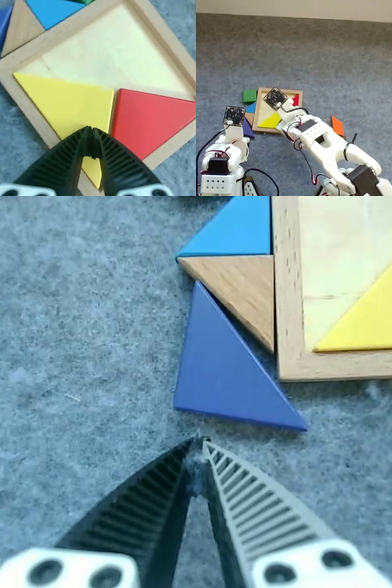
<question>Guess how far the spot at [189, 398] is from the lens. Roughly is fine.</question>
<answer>Roughly 12 centimetres from the viewpoint.</answer>
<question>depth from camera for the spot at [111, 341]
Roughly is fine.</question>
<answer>It's about 14 centimetres away.</answer>
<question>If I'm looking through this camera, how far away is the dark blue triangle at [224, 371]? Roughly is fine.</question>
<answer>It's about 12 centimetres away.</answer>
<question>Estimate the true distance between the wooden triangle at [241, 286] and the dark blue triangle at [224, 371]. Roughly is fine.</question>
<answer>Estimated: 3 centimetres.</answer>
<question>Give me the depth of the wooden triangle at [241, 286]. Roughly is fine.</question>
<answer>I'd estimate 13 centimetres.</answer>
